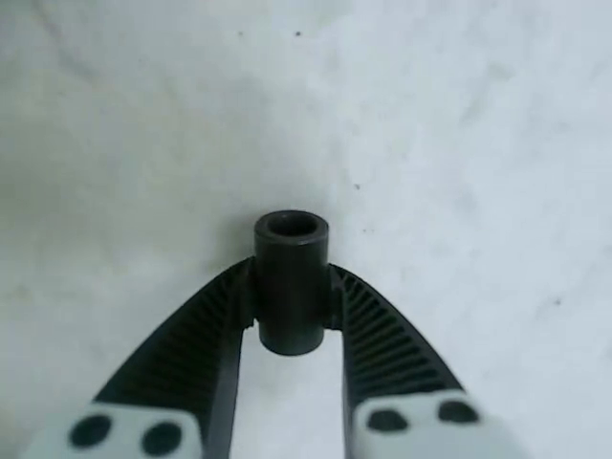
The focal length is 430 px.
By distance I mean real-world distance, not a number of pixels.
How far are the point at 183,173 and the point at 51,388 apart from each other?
0.308 ft

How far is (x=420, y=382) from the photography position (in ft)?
0.290

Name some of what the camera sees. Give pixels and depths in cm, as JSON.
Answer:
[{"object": "black sleeve", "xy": [292, 240], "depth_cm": 11.0}]

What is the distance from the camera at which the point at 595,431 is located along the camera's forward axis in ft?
0.558

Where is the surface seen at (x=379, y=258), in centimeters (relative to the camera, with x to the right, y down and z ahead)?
(2.1, 0.9, 13.7)

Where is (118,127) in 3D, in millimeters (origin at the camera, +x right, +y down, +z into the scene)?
(-54, -28, 120)

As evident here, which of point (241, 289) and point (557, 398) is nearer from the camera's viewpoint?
point (241, 289)

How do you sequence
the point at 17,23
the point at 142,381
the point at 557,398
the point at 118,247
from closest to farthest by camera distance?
the point at 142,381, the point at 17,23, the point at 118,247, the point at 557,398

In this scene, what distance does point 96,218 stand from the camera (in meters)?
0.129

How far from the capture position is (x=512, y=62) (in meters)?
0.116

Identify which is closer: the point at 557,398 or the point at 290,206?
the point at 290,206

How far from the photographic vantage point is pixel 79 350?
146 mm

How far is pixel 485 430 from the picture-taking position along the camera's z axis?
0.076 meters

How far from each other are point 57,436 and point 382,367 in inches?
2.41

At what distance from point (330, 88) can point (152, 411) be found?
0.088m

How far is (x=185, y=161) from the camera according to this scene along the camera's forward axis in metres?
0.124

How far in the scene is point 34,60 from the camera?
4.43 inches
